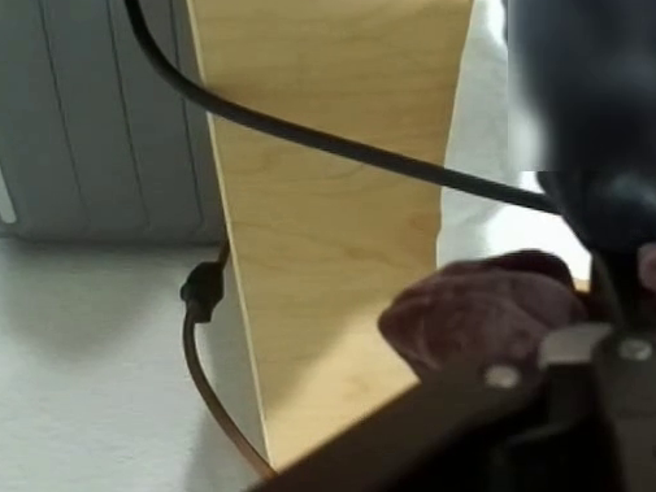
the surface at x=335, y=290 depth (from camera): 400 mm.
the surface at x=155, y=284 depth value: 1136 mm.
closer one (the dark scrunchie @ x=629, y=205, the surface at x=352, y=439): The surface at x=352, y=439.
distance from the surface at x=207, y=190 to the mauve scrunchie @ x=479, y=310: 909 mm.
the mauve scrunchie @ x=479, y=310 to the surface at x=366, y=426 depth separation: 47 mm.
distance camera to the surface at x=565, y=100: 162 mm.
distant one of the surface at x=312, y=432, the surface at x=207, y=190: The surface at x=207, y=190.
